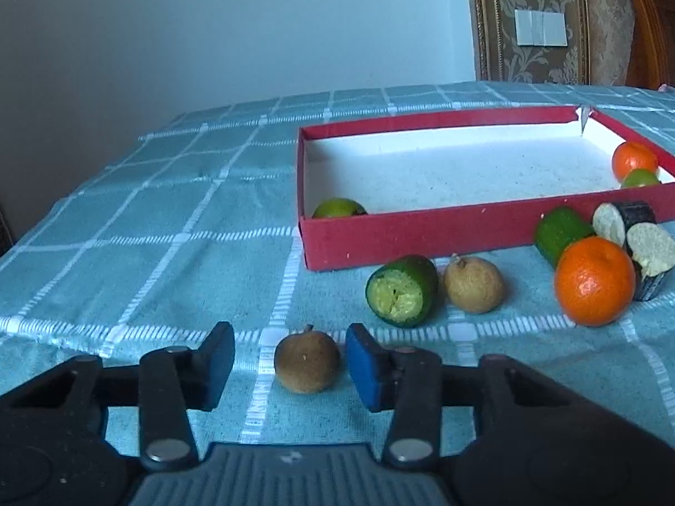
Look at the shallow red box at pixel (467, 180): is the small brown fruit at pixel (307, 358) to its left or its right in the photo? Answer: Left
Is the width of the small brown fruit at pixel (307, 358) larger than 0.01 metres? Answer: Yes
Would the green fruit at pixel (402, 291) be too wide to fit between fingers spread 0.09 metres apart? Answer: No
